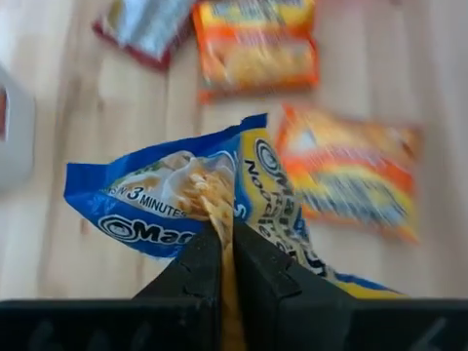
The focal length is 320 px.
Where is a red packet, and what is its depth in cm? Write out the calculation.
Position in the image: (146, 25)
Edge pixels: (98, 35), (189, 35)
Size in pixels = 189 − 98 = 91 px
Actual size ≈ 11.3 cm
Distance from the camera = focal length × actual size / size in pixels = 320 × 11.3 / 91 = 39.7 cm
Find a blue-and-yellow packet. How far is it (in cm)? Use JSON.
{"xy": [194, 180], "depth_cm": 11.3}
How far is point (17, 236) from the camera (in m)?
0.358
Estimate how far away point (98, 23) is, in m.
0.386
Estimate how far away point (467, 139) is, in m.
0.309
